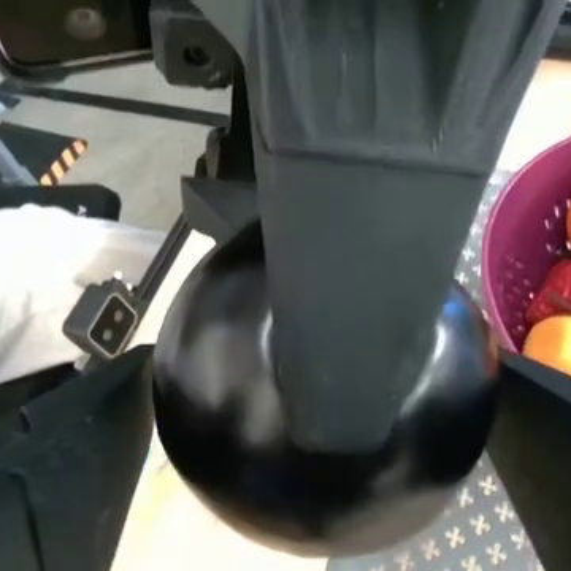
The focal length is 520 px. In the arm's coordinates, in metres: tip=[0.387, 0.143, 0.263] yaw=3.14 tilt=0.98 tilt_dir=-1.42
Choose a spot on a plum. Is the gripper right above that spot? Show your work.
Plum: at (210, 381)
Going straight down, the gripper lands at: (326, 370)
Error right in the image ≈ -0.016 m
Error up in the image ≈ -0.013 m
Image right, in the arm's axes = (cos(yaw), sin(yaw)) = (cos(3.14), sin(3.14)) = (-1.000, 0.002)
Image up, in the arm's axes = (-sin(yaw), cos(yaw)) = (-0.002, -1.000)
Move = error right * image right + error up * image up = -0.016 * (-1.000, 0.002) + (-0.013) * (-0.002, -1.000) = (0.016, 0.013) m
Goal = tip + move = (0.387, 0.143) + (0.016, 0.013) = (0.403, 0.156) m
Length of the move = sqrt(0.016^2 + 0.013^2) = 0.021 m
Lined up (within 0.02 m)? 0.021 >= 0.02, so no
